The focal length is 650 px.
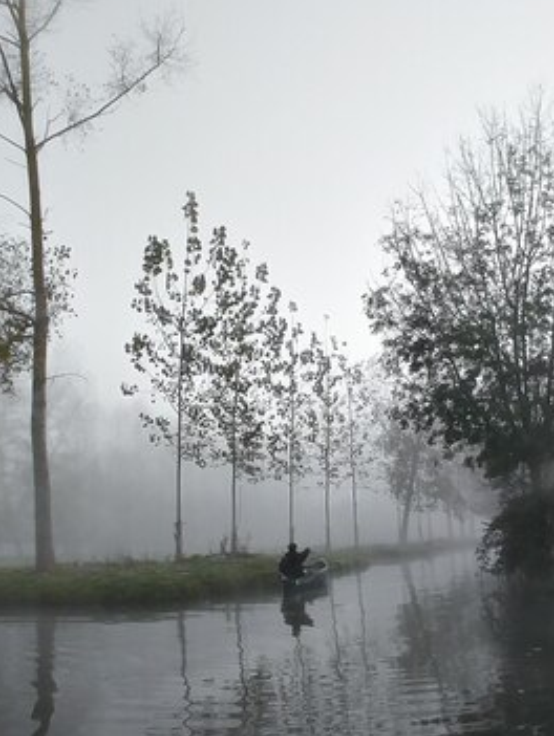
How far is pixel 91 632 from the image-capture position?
11356 millimetres

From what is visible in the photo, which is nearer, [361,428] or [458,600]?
[458,600]

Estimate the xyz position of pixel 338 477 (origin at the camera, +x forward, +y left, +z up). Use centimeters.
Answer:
(4001, -391, -698)

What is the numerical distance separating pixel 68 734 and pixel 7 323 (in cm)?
1434

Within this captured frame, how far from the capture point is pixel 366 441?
146 feet

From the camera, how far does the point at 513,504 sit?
1693cm

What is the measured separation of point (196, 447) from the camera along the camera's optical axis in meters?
26.3

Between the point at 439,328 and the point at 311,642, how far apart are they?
36.5 ft

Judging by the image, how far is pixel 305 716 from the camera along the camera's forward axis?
19.5 feet

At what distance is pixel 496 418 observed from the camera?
18.1m

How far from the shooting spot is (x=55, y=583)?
15920 millimetres

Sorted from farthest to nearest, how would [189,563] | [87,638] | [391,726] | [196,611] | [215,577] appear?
[189,563] > [215,577] > [196,611] > [87,638] > [391,726]

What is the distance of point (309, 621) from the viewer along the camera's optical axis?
13017mm

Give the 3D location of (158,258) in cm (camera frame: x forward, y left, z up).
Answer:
(2533, 443, 390)

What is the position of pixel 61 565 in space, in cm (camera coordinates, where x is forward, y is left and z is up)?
(1990, 684, -632)

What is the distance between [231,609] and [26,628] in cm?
501

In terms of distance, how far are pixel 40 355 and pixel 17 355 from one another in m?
0.63

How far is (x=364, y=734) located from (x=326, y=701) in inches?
49.2

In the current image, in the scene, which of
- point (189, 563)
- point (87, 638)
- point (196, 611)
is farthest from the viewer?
point (189, 563)

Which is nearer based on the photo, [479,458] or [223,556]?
[479,458]

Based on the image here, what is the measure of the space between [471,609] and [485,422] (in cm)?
557

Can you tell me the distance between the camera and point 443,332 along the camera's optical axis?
1888cm
